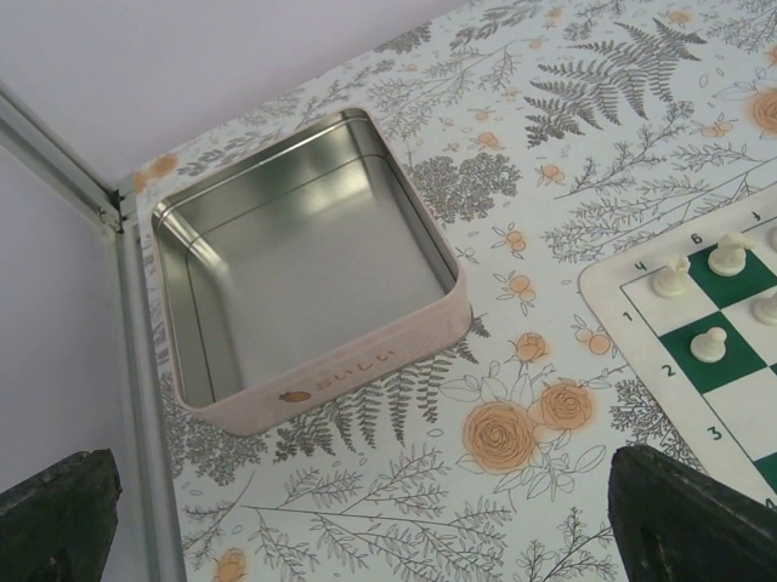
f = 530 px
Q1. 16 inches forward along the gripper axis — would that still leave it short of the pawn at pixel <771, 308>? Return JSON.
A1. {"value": false}

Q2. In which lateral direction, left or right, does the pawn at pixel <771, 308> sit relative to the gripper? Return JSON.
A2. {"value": "right"}

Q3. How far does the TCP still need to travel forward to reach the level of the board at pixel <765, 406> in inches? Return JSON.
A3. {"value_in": 5.7}

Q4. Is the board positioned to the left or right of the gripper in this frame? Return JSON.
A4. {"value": "right"}

